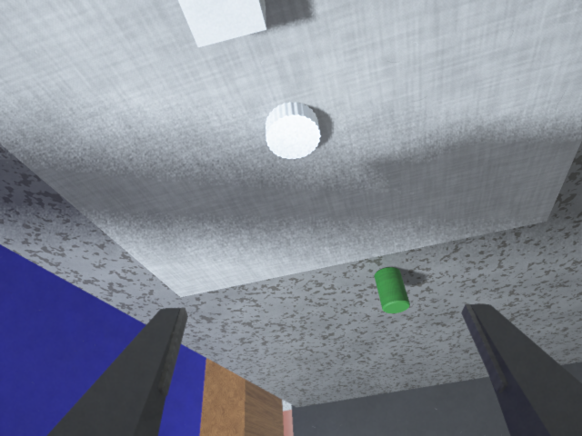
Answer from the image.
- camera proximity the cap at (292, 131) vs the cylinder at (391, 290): The cap.
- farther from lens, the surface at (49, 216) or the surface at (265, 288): The surface at (265, 288).
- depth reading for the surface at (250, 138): 21.7 cm.
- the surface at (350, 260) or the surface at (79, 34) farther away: The surface at (350, 260).
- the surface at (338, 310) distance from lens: 41.7 cm.
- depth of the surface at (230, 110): 20.1 cm.
